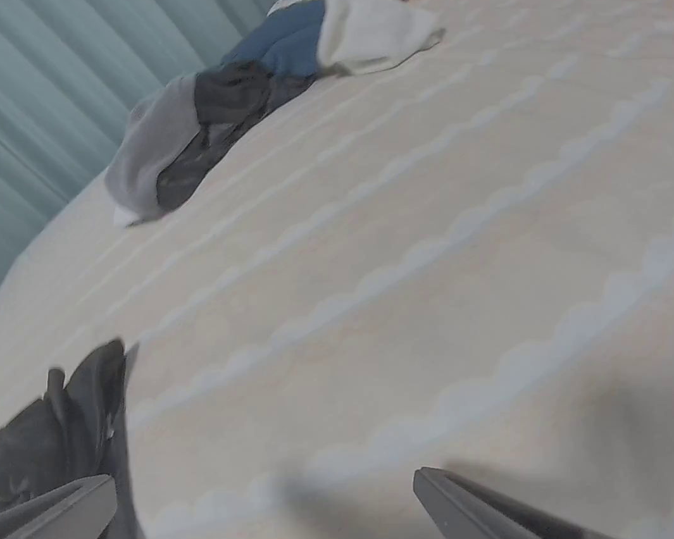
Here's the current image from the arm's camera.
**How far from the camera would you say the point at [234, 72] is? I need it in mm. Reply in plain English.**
Along the camera's viewing axis, the point at [234, 72] is 402 millimetres out.

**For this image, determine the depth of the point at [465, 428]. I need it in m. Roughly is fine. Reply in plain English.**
Seen from the camera, the point at [465, 428] lies at a depth of 0.11 metres.

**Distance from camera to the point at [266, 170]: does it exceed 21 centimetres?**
yes

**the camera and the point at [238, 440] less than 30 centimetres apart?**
yes

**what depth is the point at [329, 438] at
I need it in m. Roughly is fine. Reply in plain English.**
The z-distance from the camera to the point at [329, 438] is 0.13 metres.

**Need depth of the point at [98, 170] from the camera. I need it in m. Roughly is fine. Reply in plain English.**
The point at [98, 170] lies at roughly 1.34 metres from the camera.

